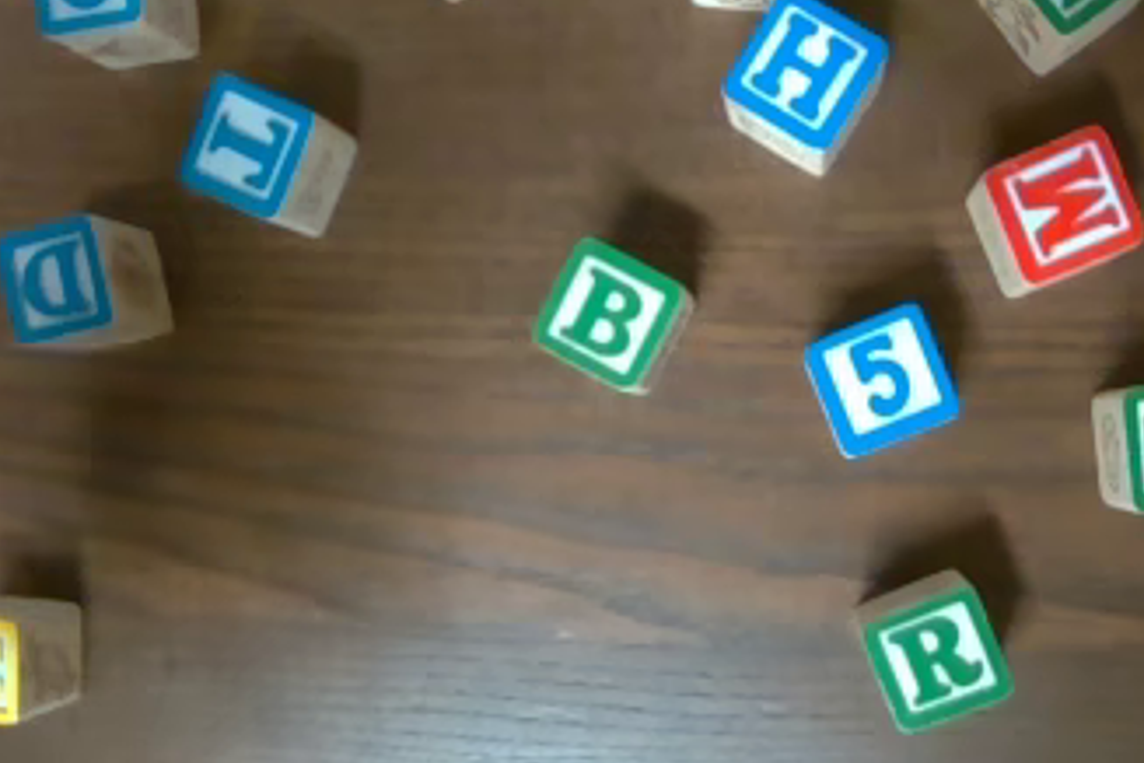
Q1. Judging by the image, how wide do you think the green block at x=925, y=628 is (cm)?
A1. 3.1 cm

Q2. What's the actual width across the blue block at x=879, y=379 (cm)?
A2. 3.0 cm

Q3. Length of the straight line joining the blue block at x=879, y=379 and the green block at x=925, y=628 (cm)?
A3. 6.2 cm

